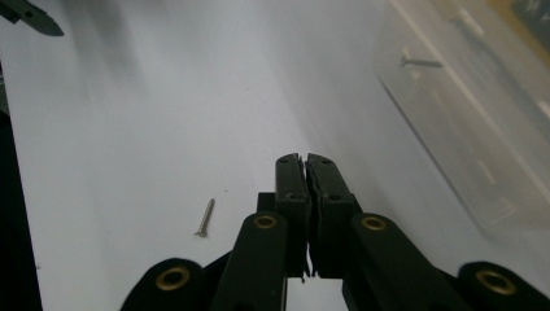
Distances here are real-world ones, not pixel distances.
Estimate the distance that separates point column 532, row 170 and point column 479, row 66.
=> approx 7.3 cm
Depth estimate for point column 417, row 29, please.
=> Estimated at 19.8 cm.
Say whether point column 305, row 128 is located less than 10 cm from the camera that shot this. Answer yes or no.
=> no
